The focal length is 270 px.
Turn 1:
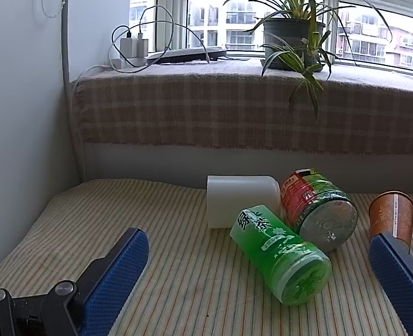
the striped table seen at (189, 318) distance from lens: 24.4 cm
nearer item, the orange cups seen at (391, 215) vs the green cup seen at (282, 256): the green cup
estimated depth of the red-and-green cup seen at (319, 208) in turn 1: 28.3 cm
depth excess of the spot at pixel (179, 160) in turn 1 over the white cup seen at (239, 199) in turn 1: 17.7 cm
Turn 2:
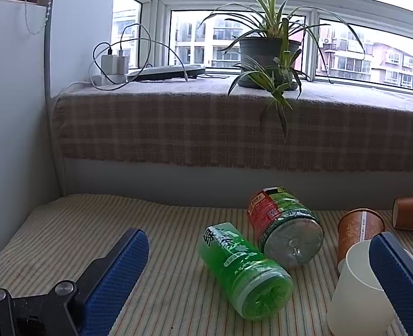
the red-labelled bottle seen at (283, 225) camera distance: 29.6 cm
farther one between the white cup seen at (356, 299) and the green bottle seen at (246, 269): the green bottle
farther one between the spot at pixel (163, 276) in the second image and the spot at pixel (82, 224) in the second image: the spot at pixel (82, 224) in the second image
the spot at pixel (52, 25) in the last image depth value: 45.3 cm
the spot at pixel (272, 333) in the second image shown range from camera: 23.4 cm
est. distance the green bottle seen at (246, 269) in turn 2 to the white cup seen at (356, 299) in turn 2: 10.8 cm
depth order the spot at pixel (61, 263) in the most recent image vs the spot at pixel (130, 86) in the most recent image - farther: the spot at pixel (130, 86) in the most recent image
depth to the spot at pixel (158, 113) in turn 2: 47.8 cm
